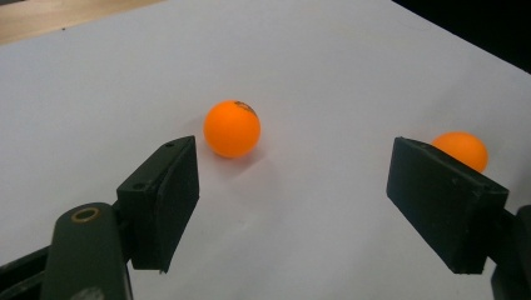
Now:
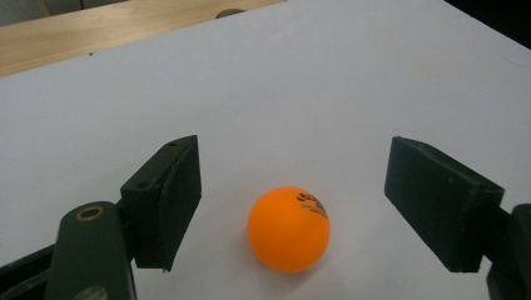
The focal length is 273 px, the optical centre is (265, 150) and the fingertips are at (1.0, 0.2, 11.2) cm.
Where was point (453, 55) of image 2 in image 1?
[361, 21]
